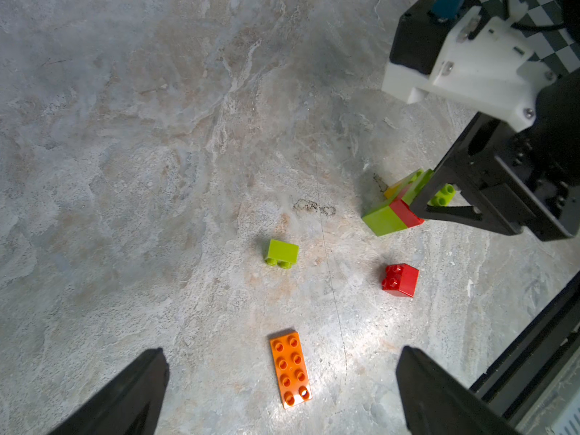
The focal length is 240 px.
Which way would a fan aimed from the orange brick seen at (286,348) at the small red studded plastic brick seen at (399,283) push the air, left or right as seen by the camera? right
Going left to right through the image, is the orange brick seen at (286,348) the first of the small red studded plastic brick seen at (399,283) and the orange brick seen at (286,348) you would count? yes
